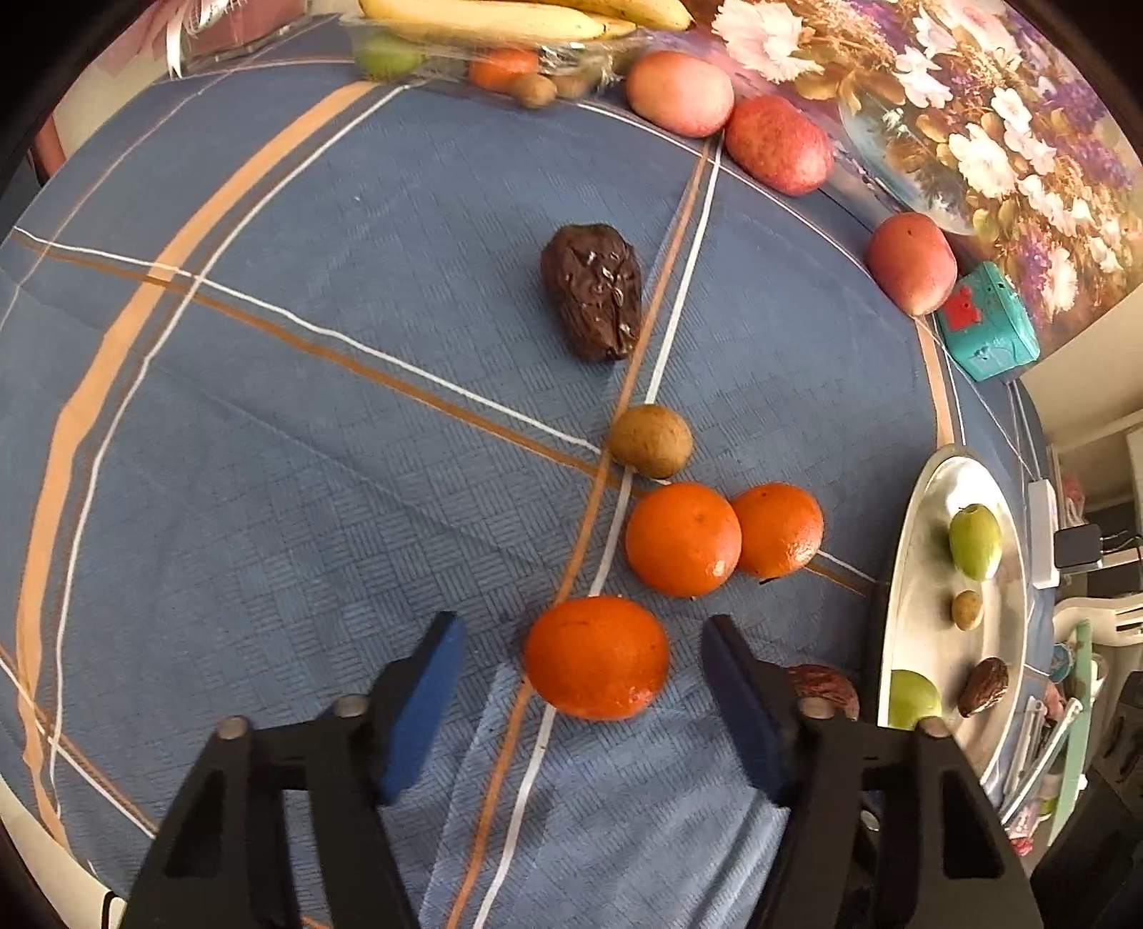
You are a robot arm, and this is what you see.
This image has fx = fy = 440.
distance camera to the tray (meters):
0.195
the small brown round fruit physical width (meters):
0.027
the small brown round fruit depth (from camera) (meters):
0.133
